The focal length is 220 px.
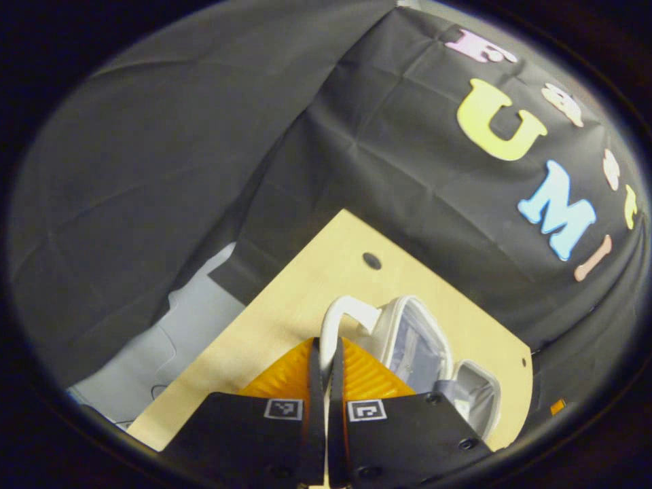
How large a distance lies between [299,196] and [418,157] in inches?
22.74

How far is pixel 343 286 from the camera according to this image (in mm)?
476

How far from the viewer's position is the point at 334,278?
1.590 ft

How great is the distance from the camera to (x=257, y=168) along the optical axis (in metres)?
0.87

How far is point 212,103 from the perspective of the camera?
434 mm

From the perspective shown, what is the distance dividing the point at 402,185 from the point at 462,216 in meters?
0.29

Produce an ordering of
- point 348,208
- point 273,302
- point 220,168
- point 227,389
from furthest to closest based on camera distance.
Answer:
point 348,208 → point 220,168 → point 273,302 → point 227,389

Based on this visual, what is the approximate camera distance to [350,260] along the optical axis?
0.56 metres

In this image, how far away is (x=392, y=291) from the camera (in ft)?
1.76

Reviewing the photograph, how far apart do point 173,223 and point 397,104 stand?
0.98m

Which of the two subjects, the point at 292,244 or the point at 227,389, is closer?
the point at 227,389

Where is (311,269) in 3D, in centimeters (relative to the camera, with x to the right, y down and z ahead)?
(-3.2, 6.3, 47.2)

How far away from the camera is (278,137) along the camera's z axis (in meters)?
0.81

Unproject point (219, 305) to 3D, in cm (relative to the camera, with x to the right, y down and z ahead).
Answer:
(-53.7, 34.4, 96.3)

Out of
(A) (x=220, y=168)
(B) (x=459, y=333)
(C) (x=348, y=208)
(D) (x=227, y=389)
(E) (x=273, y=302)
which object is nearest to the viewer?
(D) (x=227, y=389)

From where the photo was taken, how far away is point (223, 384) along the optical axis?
220mm

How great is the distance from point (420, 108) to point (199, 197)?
91.5 centimetres

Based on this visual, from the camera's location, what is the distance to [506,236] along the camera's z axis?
67.9cm

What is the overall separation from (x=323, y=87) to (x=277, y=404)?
3.501 ft

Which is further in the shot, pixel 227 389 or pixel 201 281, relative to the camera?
pixel 201 281

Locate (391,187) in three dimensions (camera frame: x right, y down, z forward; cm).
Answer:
(26.4, -26.4, 82.3)

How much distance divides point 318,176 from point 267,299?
729 millimetres
